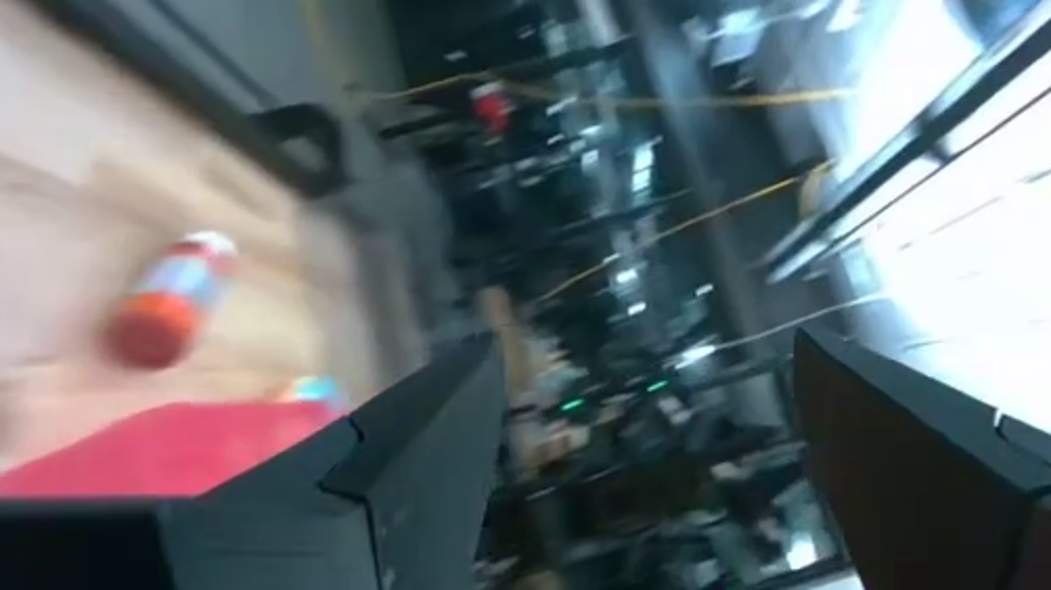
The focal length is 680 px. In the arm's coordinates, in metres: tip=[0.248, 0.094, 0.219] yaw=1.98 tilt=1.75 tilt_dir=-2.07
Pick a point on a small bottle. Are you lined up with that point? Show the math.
Small bottle: at (158, 319)
Spot straight below the gripper: left of the image
Gap right in the image ≈ -0.113 m, ignoring height (the point only appears right of the landing spot because of the viewpoint)
Gap up in the image ≈ 0.207 m
Image right, in the arm's axes = (cos(yaw), sin(yaw)) = (cos(1.98), sin(1.98)) = (-0.398, 0.917)
Image up, in the arm's axes = (-sin(yaw), cos(yaw)) = (-0.917, -0.398)
Move = gap right × image right + gap up × image up = -0.113 × (-0.398, 0.917) + 0.207 × (-0.917, -0.398) = (-0.145, -0.186) m
Target = tip + move = (0.248, 0.094) + (-0.145, -0.186) = (0.103, -0.092) m
Distance to move = √((-0.145)² + (-0.186)²) = 0.236 m
Lined up (within 0.02 m)? 0.236 ≥ 0.02, so no
